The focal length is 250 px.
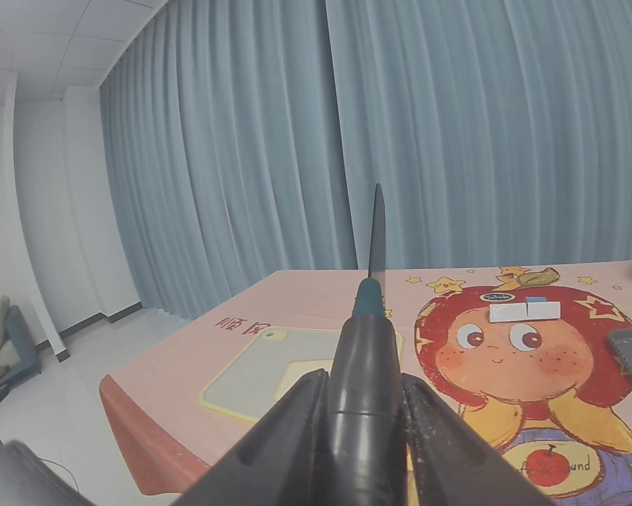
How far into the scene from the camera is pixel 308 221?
1.307 m

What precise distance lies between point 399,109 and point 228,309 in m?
0.996

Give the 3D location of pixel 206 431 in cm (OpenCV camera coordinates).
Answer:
(-13.6, 20.7, 25.6)

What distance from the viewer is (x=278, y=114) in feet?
4.012

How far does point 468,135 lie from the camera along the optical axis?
2.715ft

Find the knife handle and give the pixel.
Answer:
(366, 397)

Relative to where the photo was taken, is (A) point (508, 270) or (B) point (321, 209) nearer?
(A) point (508, 270)

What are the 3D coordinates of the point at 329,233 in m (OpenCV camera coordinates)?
(0.068, -0.098, 1.267)

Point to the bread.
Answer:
[304,372]

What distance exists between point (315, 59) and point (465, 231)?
1054 mm

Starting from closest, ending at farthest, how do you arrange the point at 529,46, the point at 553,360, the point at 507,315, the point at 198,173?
1. the point at 553,360
2. the point at 507,315
3. the point at 529,46
4. the point at 198,173

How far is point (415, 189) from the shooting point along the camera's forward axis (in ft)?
3.377

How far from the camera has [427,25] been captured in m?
0.744

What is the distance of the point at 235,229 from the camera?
1.640 m

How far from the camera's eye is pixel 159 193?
6.573 feet

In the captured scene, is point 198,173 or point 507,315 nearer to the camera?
point 507,315

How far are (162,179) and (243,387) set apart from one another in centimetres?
212.9

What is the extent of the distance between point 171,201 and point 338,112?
5.172 feet

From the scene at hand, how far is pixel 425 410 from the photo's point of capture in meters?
0.058
